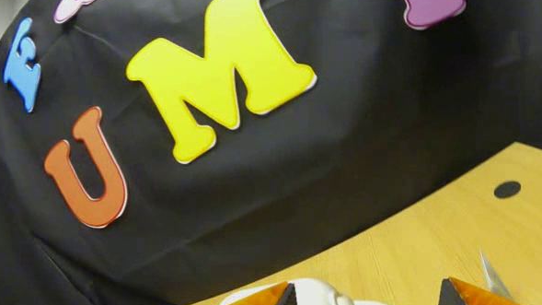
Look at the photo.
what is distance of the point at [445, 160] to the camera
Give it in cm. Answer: 51.6
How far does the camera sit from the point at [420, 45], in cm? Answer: 49.1
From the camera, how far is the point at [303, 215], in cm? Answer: 58.5
